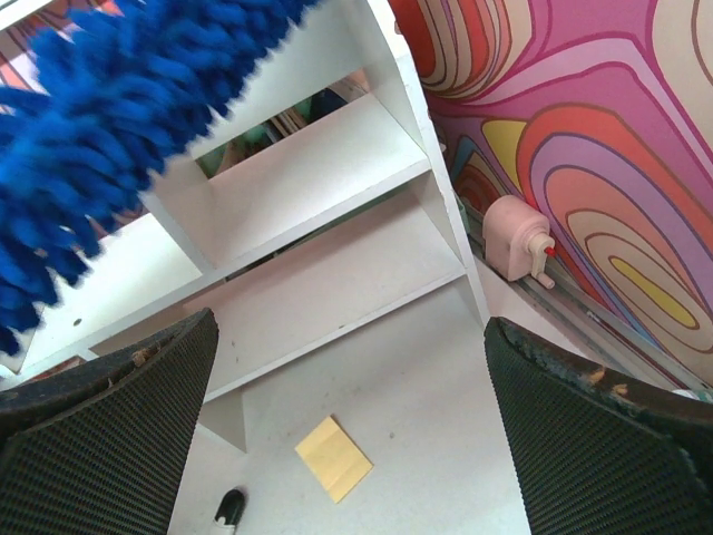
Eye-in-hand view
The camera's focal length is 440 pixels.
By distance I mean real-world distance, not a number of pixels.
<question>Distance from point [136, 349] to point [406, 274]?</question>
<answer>34.4 cm.</answer>
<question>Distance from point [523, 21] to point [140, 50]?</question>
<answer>29.7 cm.</answer>
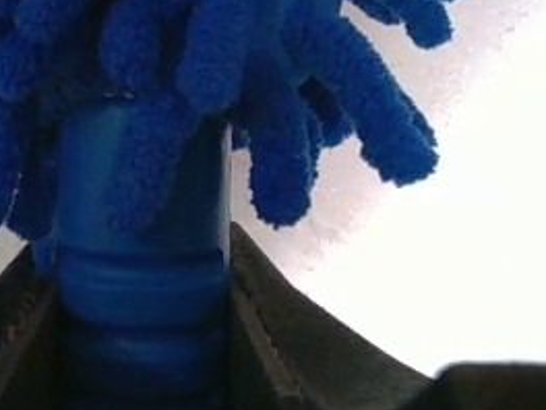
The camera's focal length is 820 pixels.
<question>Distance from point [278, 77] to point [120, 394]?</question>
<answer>4.7 cm.</answer>
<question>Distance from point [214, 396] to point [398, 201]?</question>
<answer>8.6 cm.</answer>
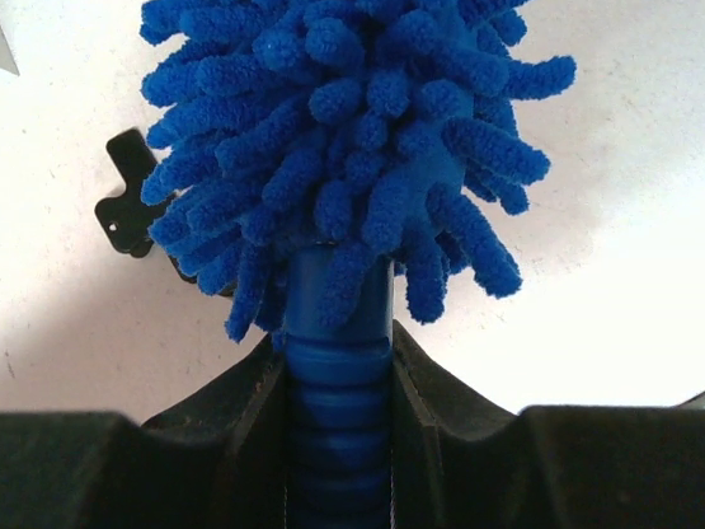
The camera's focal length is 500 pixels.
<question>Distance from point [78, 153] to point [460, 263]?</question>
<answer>28.3 cm.</answer>
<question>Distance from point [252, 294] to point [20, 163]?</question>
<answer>28.8 cm.</answer>
